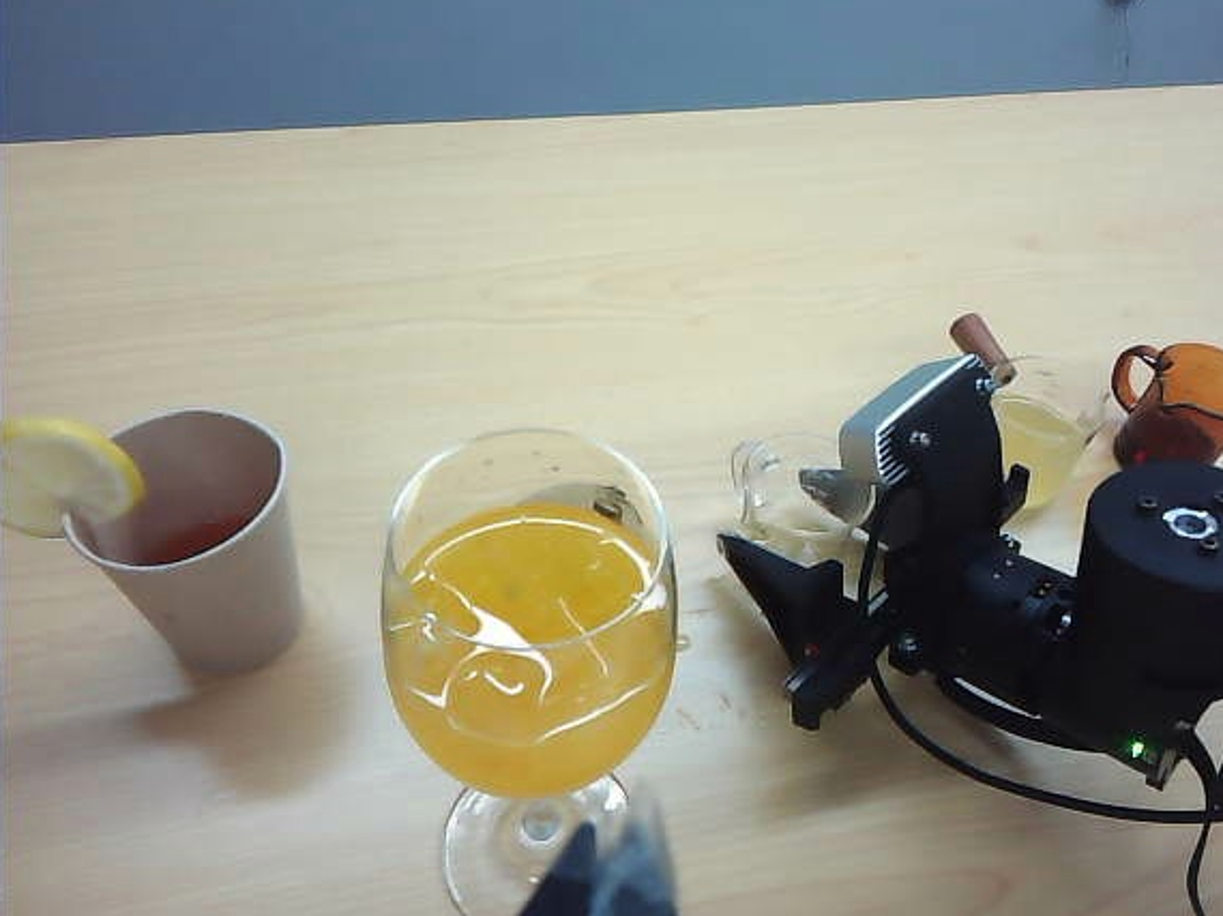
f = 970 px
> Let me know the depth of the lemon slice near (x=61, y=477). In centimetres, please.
~33.8 centimetres
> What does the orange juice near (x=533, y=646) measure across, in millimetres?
~71 millimetres
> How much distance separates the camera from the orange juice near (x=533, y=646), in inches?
~9.0 inches
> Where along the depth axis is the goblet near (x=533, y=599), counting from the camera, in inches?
~9.9 inches
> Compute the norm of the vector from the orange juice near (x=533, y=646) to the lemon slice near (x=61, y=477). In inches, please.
~8.5 inches
